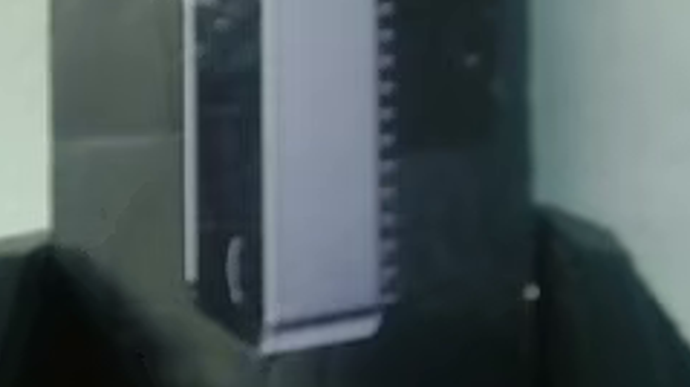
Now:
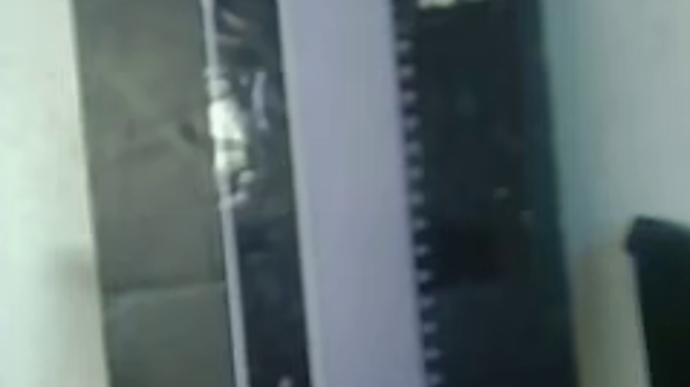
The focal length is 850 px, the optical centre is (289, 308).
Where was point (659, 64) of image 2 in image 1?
[608, 57]
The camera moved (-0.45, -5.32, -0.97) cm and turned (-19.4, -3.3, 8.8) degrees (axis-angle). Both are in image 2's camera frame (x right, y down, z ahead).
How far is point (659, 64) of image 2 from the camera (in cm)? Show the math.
In image 1: (608, 57)
Lens distortion: small
With the camera's turn undone = (608, 57) rotated by (19.4, 3.3, -8.8) degrees = (658, -384)
Shift in y = -384 − 64 = -448 px
Pixels from centre = -384 − 308 = -692 px
Depth = (focal length × move down − pixels from centre × move ahead) ÷ shift = (850 × (-5.32) − (-692) × (-0.97)) ÷ (-448) = (-4522 − 671.24) ÷ (-448) = -5193.24 ÷ (-448) = 11.6 cm
